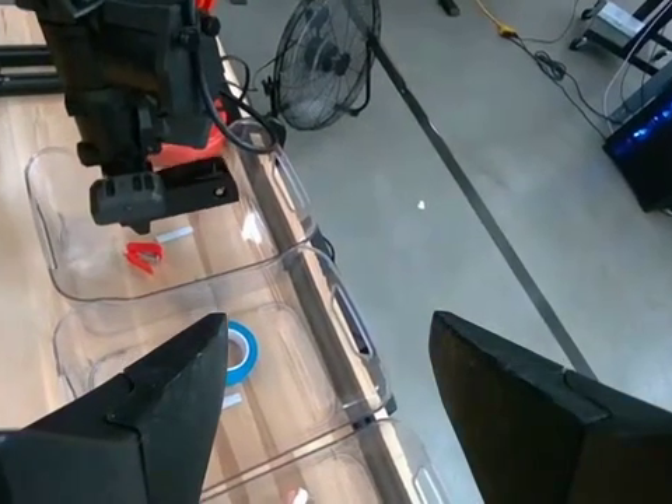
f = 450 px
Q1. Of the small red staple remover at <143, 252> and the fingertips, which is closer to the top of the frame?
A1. the small red staple remover at <143, 252>

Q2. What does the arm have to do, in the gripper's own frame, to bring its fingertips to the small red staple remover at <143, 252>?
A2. left: 18.1 cm, then down: 12.4 cm, then forward: 38.2 cm

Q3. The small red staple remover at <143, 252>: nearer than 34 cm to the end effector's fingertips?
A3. no

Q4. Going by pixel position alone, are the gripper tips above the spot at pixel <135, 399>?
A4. yes

